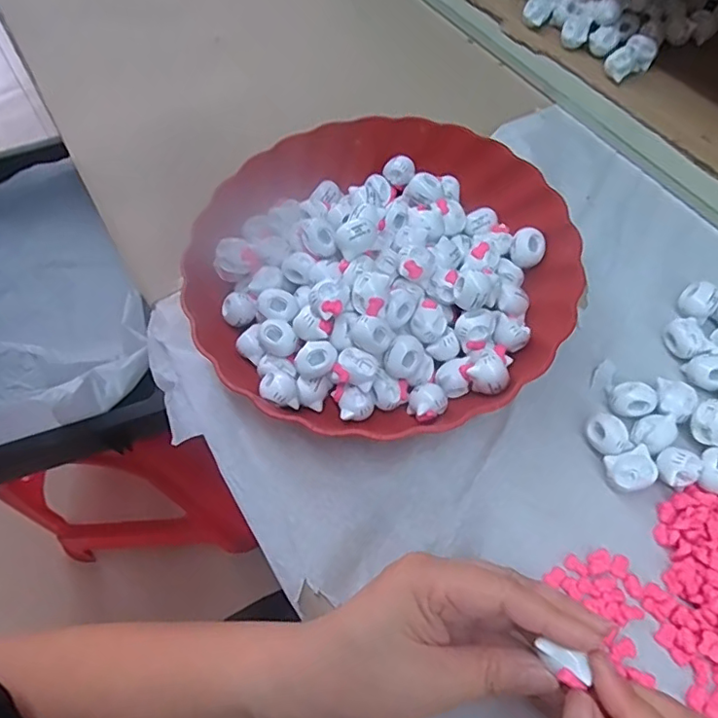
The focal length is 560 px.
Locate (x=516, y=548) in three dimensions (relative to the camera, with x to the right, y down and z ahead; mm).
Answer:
(87, 105, 308)

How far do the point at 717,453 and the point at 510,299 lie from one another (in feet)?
0.469

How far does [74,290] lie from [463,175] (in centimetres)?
55.6

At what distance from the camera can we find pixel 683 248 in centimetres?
39.7

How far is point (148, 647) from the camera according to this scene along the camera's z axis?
265mm

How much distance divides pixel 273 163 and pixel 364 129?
72 millimetres

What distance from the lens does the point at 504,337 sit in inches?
13.35

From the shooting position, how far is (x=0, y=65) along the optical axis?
6.557 ft

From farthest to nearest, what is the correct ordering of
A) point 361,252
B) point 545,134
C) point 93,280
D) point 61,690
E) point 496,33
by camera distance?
point 93,280 → point 496,33 → point 545,134 → point 361,252 → point 61,690

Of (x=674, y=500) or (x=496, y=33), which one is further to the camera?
(x=496, y=33)

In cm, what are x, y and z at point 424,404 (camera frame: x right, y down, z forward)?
(3.8, 2.6, 32.2)

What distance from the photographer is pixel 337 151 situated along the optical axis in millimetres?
413

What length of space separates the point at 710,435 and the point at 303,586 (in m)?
0.239

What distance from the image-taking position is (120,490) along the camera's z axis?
1.134 m

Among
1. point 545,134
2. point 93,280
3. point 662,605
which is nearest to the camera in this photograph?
point 662,605

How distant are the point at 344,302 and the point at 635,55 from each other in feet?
1.102

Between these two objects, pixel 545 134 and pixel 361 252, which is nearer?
pixel 361 252

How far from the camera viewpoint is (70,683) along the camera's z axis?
0.822 feet

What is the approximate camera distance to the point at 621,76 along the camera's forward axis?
45.2cm

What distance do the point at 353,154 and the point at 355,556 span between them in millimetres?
284

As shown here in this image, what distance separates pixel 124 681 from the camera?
0.252m

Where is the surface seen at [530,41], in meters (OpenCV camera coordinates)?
(0.153, -0.283, 0.498)

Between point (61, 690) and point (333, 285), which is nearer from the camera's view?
point (61, 690)
